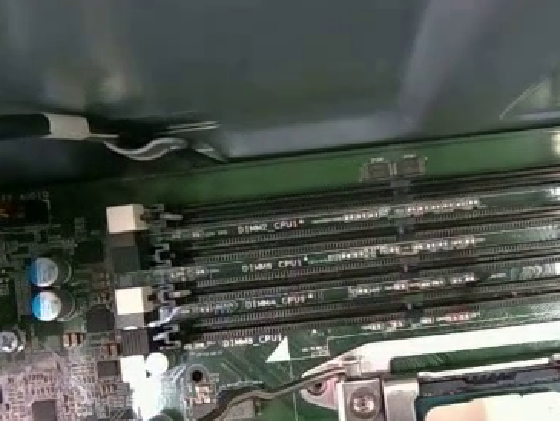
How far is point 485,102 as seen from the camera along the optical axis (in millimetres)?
139

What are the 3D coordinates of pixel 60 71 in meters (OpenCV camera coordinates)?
(-0.035, -0.022, 0.106)

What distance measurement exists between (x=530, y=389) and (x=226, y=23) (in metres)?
0.120

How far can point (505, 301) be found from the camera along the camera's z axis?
0.522ft

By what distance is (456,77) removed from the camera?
0.120m

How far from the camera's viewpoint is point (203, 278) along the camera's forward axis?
0.168 meters

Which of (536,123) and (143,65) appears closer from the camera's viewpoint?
(143,65)

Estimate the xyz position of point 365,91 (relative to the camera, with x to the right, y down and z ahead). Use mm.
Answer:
(18, -25, 129)

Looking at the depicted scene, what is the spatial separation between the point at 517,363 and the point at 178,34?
120 millimetres

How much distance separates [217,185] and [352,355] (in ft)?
0.195

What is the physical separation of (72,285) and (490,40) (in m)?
0.127

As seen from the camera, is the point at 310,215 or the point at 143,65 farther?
the point at 310,215

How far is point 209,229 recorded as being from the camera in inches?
6.65

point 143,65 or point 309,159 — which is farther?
point 309,159

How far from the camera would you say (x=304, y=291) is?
6.53 inches

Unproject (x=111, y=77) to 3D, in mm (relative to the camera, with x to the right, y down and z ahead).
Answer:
(-29, -23, 111)

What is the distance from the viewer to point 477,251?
161 millimetres

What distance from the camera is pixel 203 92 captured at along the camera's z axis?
4.88 inches

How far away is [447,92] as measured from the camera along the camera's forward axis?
0.131m

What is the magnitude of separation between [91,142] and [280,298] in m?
0.062

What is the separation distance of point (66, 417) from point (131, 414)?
0.059 ft
